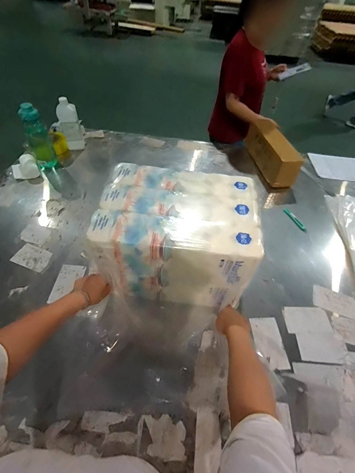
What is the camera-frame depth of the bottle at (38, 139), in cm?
98.1
